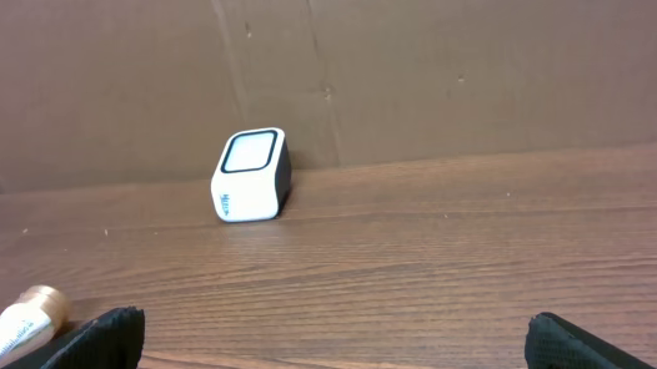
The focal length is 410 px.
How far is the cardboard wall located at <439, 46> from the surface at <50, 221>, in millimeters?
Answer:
671 millimeters.
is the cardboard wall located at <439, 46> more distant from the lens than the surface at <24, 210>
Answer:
Nope.
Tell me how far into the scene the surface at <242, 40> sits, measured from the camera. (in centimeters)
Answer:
60.7 centimeters.
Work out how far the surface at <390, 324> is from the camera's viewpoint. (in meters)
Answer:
0.335 meters.
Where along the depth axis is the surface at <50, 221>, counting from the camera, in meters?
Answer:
0.672 meters.
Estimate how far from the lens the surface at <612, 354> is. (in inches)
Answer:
2.7 inches.
